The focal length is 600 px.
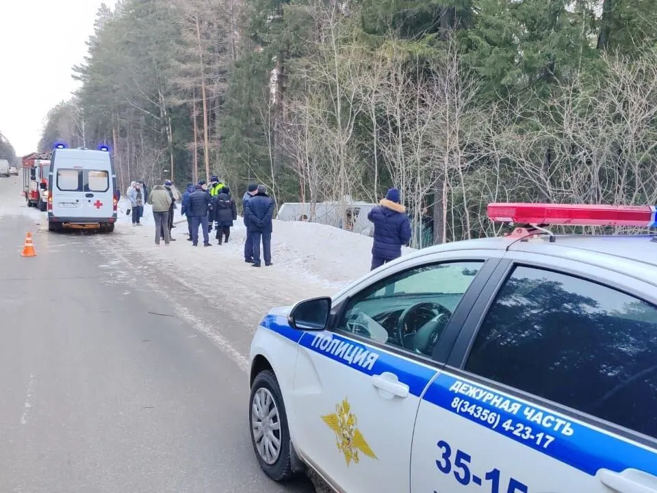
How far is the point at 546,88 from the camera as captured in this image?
19.6 metres

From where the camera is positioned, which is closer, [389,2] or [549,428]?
[549,428]

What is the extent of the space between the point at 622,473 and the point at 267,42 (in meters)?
33.4

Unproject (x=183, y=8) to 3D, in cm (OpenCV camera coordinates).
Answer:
(-898, -1470, 3708)

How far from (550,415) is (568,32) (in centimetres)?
2079

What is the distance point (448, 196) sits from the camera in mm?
20688

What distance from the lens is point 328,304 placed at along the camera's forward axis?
3187 mm

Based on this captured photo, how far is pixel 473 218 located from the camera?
21518 mm

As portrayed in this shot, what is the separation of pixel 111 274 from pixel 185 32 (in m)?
28.5

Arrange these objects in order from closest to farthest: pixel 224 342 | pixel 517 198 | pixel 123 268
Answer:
pixel 224 342, pixel 123 268, pixel 517 198

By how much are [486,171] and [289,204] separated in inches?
315

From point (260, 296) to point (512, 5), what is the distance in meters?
16.4

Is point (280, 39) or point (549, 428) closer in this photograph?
point (549, 428)

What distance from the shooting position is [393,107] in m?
18.9

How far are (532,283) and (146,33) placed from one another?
50598 millimetres

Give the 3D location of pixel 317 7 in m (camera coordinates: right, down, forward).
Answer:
(-0.46, -9.87, 24.60)

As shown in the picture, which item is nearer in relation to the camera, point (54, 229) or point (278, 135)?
point (54, 229)

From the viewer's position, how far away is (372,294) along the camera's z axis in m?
3.08

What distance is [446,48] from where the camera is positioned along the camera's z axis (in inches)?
821

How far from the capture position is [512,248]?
2286 millimetres

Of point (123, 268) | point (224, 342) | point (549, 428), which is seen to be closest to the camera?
point (549, 428)

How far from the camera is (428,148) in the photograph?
18.3 m

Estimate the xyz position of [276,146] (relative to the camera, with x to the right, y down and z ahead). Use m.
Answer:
(-2.68, -5.15, 30.70)
